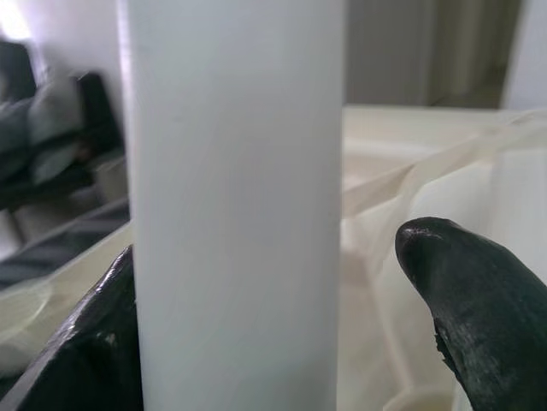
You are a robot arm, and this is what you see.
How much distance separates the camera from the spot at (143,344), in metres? 0.063 metres
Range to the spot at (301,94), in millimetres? 61 millimetres
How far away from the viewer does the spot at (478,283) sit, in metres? 0.066 metres
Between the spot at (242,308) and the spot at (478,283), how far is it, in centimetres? 4.6 centimetres
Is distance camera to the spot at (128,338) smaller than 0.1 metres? yes
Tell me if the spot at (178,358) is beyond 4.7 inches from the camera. no
